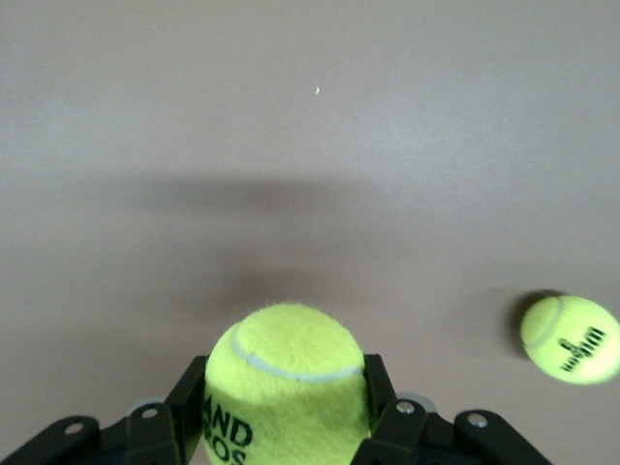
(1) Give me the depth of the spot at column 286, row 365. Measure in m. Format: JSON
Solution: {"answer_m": 0.118}
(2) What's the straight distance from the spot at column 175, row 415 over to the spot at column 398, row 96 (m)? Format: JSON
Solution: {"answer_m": 0.281}
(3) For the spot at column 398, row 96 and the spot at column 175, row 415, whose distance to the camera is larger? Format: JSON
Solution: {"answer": "spot at column 398, row 96"}
